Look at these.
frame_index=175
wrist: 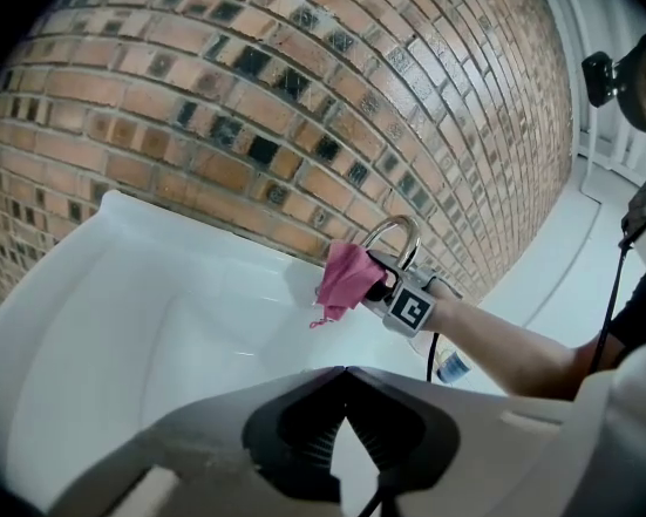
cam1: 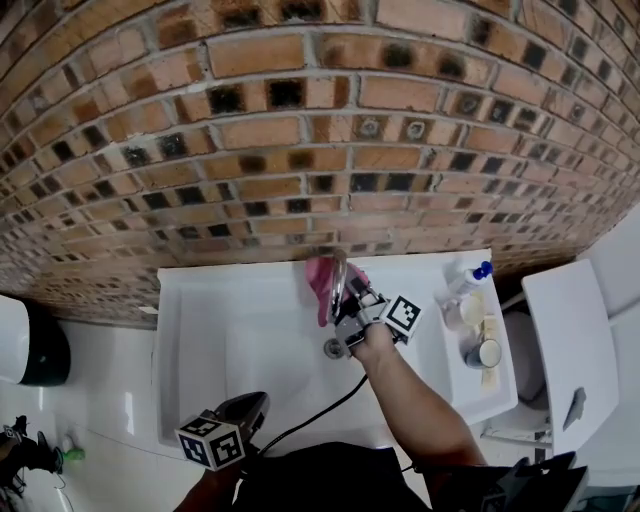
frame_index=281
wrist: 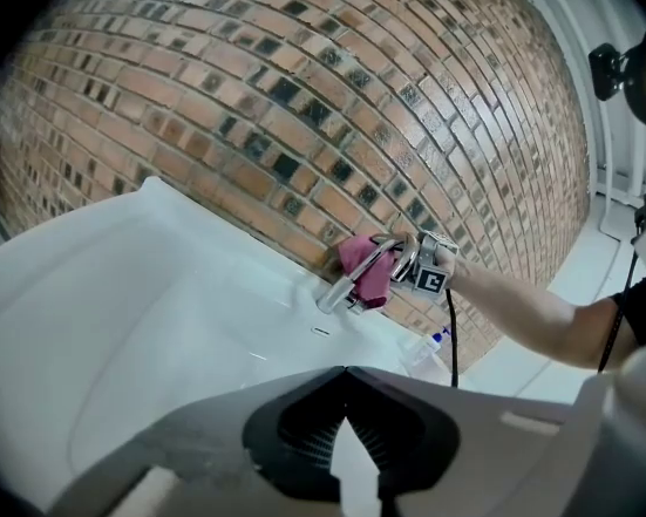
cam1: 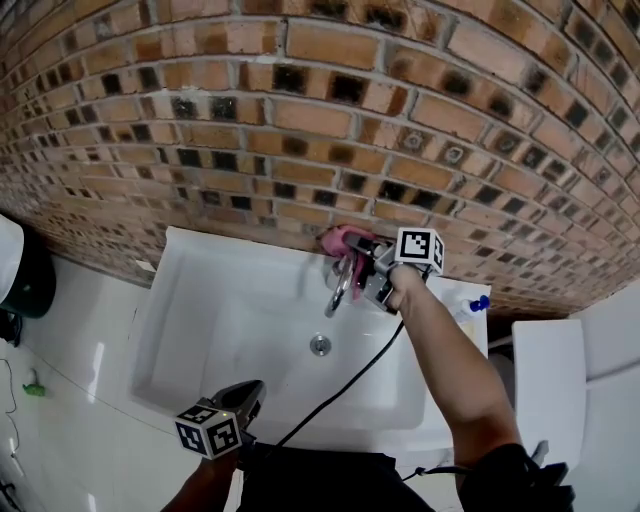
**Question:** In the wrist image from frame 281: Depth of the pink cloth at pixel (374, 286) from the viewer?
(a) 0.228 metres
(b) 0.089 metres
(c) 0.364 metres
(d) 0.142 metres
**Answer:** c

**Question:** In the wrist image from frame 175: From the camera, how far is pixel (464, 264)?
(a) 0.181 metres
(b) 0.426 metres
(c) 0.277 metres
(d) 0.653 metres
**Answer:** d

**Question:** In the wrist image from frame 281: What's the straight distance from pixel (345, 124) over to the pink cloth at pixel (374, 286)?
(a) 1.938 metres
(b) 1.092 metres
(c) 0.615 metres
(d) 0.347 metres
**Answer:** d

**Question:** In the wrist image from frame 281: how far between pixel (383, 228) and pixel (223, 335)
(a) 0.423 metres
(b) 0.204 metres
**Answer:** a

